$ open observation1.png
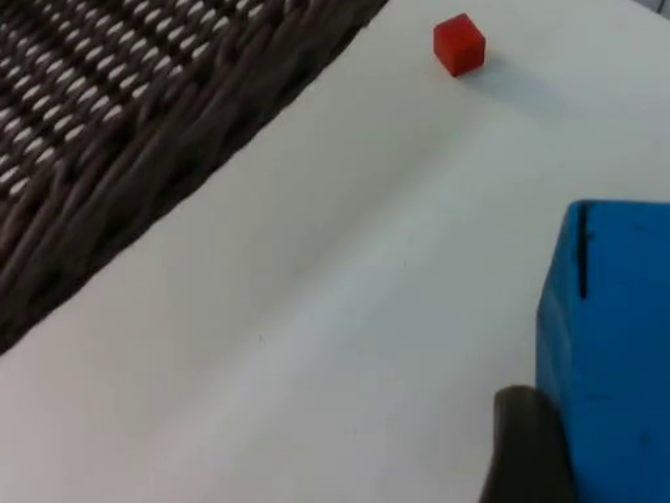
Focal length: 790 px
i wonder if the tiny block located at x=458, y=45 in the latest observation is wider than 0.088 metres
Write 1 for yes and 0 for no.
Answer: 0
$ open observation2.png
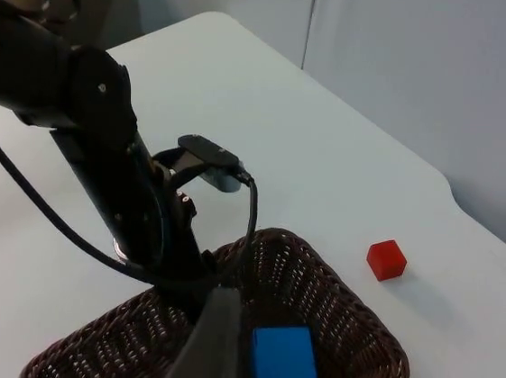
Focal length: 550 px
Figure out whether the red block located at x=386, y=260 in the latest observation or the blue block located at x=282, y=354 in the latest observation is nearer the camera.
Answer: the blue block
